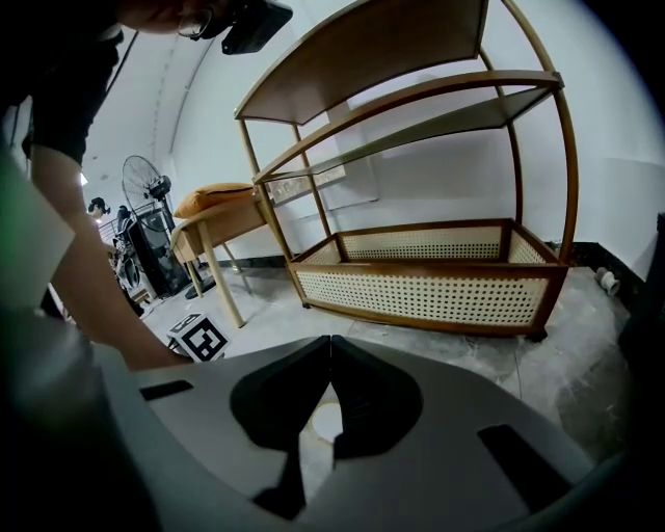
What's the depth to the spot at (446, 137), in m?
0.336 metres
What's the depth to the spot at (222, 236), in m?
0.572 metres
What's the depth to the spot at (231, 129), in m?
0.911 metres
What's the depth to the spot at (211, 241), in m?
0.531 metres
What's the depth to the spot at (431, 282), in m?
0.256 metres
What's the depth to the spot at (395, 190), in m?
0.501 metres
